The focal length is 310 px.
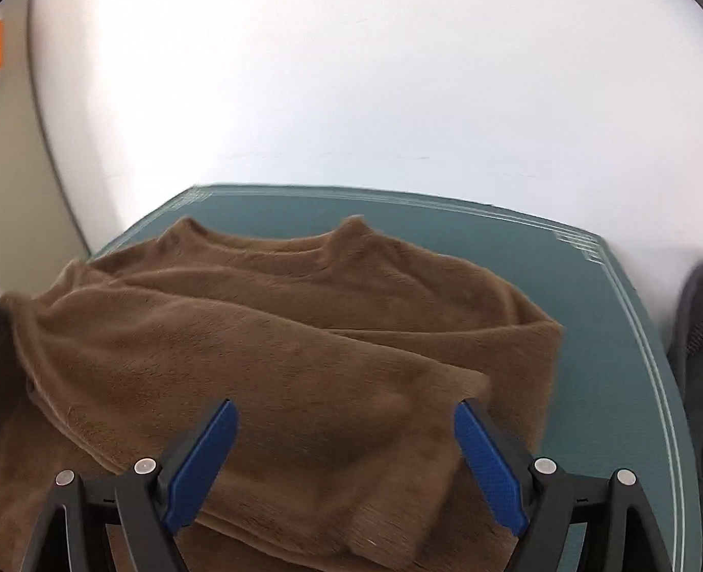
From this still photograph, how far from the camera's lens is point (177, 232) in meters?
0.272

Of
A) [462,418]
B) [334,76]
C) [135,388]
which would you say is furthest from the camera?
[334,76]

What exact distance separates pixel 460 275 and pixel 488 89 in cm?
26.3

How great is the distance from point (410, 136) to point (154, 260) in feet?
1.130

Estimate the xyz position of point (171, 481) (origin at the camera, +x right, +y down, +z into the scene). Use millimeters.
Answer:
(-43, 46, 55)

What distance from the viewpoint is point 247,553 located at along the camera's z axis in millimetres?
98

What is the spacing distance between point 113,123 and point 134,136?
0.293 ft

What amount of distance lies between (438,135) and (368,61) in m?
0.136

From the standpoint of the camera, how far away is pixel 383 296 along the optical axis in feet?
0.762

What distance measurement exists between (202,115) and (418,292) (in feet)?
1.616

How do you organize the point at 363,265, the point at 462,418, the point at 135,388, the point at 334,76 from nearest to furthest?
the point at 462,418 < the point at 135,388 < the point at 363,265 < the point at 334,76

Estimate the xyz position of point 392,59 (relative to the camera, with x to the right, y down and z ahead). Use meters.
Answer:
(0.053, -0.287, 0.322)

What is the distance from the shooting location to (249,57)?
14.33 inches

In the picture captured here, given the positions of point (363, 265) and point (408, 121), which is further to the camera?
point (408, 121)

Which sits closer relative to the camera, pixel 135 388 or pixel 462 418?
pixel 462 418

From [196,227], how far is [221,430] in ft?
0.828

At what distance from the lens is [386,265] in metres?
0.244

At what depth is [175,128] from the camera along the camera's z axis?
48.6cm

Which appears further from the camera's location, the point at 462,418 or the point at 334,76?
the point at 334,76

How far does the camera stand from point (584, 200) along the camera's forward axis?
0.338 m

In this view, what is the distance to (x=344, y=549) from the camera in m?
0.095

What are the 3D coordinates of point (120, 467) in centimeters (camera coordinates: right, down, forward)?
(-11.1, 8.5, 10.2)

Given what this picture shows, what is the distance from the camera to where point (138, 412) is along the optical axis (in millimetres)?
125
